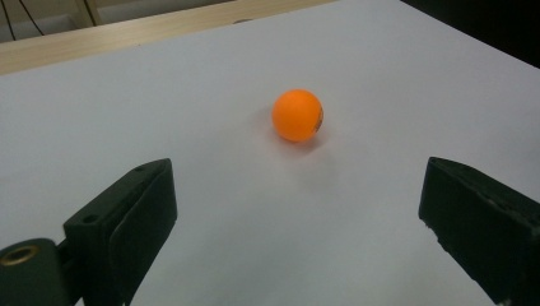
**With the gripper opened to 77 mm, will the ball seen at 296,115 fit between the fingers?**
yes

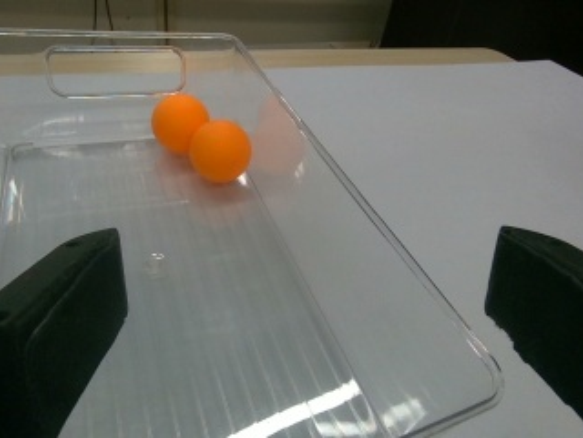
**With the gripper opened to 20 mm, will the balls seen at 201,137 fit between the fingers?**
no

